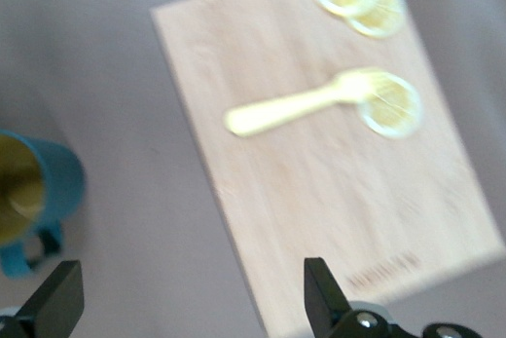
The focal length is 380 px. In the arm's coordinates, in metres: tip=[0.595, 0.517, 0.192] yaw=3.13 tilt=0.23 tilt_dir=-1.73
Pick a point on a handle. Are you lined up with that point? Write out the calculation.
Handle: pixel (246, 120)
Spot straight below the gripper: (199, 212)
Gap right in the picture ≈ 0.043 m
Gap up in the picture ≈ 0.085 m
Picture right, in the arm's axes = (cos(yaw), sin(yaw)) = (cos(3.13), sin(3.13)) = (-1.000, 0.012)
Picture up, in the arm's axes = (-sin(yaw), cos(yaw)) = (-0.012, -1.000)
Move = gap right × picture right + gap up × picture up = 0.043 × (-1.000, 0.012) + 0.085 × (-0.012, -1.000) = (-0.044, -0.084) m
Goal = tip + move = (0.595, 0.517) + (-0.044, -0.084) = (0.551, 0.433) m
Distance to move = √((-0.044)² + (-0.084)²) = 0.095 m
Lined up (within 0.02 m)? 0.095 ≥ 0.02, so no
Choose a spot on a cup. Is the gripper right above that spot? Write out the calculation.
Cup: pixel (6, 187)
Spot straight below the gripper: (199, 212)
Gap right in the picture ≈ -0.173 m
Gap up in the picture ≈ 0.026 m
Picture right, in the arm's axes = (cos(yaw), sin(yaw)) = (cos(3.13), sin(3.13)) = (-1.000, 0.012)
Picture up, in the arm's axes = (-sin(yaw), cos(yaw)) = (-0.012, -1.000)
Move = gap right × picture right + gap up × picture up = -0.173 × (-1.000, 0.012) + 0.026 × (-0.012, -1.000) = (0.173, -0.028) m
Goal = tip + move = (0.595, 0.517) + (0.173, -0.028) = (0.768, 0.489) m
Distance to move = √(0.173² + (-0.028)²) = 0.175 m
Lined up (within 0.02 m)? 0.175 ≥ 0.02, so no
